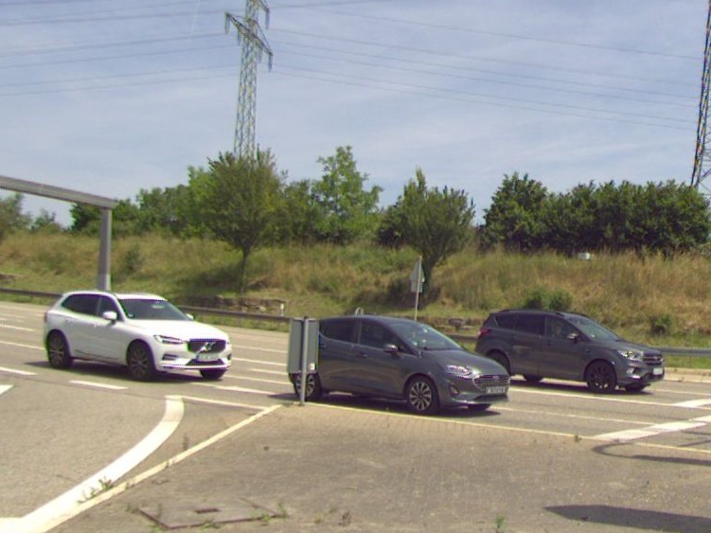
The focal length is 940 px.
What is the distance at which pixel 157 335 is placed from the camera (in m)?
18.6

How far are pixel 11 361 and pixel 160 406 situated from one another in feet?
28.0

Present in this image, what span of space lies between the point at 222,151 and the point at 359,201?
8590mm

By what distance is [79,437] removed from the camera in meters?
11.3

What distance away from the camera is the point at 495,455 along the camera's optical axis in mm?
8961

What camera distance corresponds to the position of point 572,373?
1970 centimetres

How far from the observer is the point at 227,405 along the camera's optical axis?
49.1ft

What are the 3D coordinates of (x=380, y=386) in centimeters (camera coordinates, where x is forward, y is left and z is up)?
(1492, -42, -183)

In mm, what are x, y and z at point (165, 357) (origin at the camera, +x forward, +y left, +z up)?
(18499, 3560, -1688)

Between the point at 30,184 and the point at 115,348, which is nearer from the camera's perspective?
the point at 115,348

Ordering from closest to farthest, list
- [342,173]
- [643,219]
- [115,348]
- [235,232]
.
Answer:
[115,348] → [643,219] → [235,232] → [342,173]

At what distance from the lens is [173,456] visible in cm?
876

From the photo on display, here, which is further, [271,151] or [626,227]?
[271,151]

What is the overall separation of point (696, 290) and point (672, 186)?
6871 mm

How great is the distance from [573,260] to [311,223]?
17.7 m

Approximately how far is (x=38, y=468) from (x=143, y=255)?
5326 centimetres

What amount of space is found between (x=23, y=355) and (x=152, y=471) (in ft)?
53.7

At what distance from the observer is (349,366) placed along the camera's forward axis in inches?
612

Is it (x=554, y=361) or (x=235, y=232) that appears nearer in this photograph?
(x=554, y=361)

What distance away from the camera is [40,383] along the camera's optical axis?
17.7 meters

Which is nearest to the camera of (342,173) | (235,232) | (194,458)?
(194,458)

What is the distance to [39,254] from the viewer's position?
68.2 meters

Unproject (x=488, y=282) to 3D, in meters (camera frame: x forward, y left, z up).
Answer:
(46.01, -6.58, -0.78)
